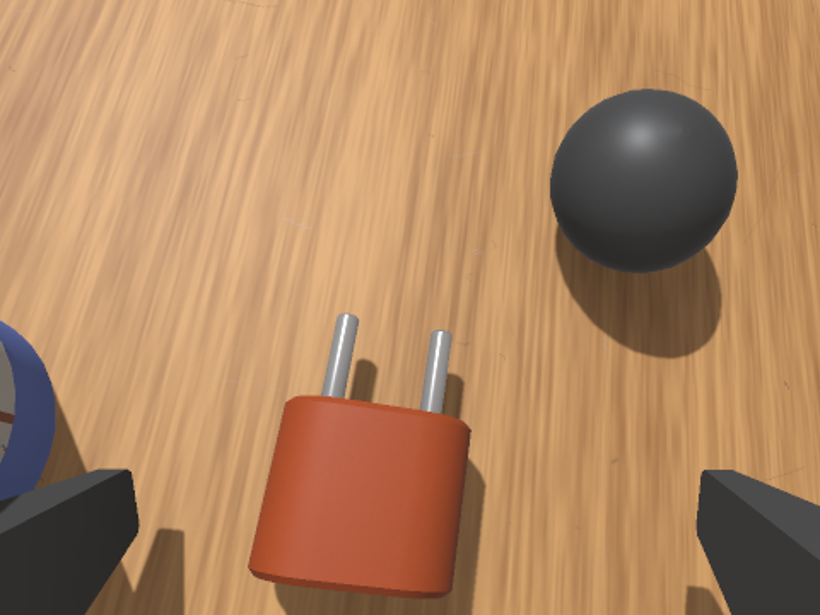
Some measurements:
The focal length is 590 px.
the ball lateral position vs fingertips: right: 4 centimeters
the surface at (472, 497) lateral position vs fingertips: right: 1 centimeter
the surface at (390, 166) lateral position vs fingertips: left: 1 centimeter
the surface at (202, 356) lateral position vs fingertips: left: 5 centimeters
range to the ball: 11 centimeters
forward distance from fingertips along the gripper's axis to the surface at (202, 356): 3 centimeters
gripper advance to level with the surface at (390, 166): 6 centimeters
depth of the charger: 10 centimeters
